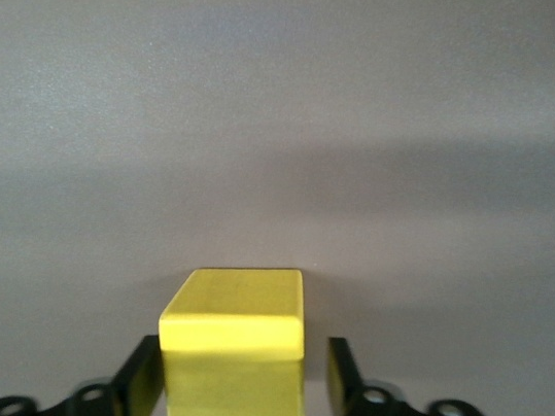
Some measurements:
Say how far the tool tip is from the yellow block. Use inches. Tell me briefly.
Approximately 1.5 in.

